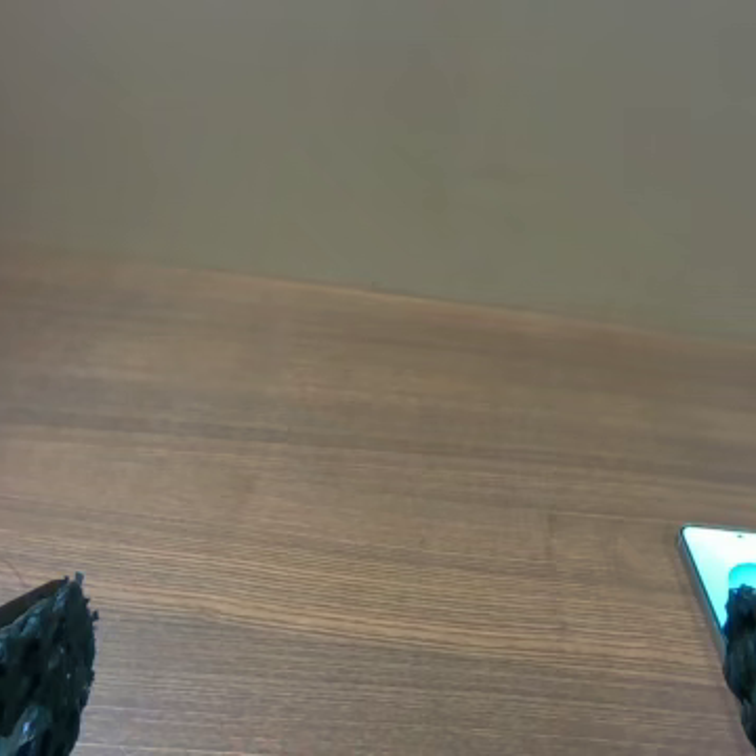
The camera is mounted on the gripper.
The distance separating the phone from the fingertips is 324 millimeters.
